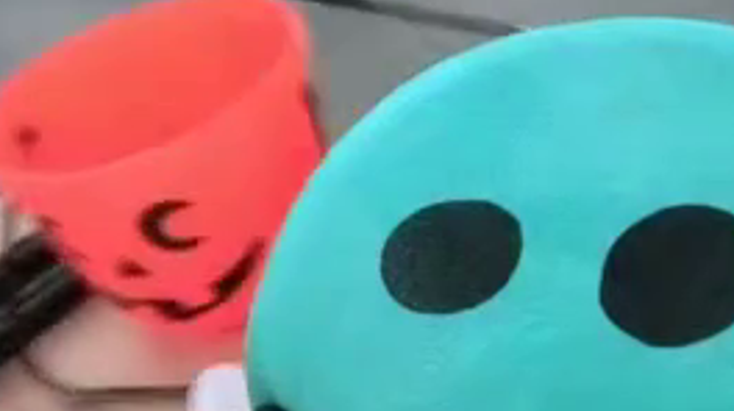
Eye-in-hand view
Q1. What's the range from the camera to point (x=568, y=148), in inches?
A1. 4.0 inches

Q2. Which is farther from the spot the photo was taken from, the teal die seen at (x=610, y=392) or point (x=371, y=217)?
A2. point (x=371, y=217)

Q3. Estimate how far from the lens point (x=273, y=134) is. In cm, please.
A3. 46.4 centimetres

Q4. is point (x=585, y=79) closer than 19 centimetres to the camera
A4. yes

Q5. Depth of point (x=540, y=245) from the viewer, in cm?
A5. 9.6 centimetres

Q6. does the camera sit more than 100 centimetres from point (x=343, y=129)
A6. yes

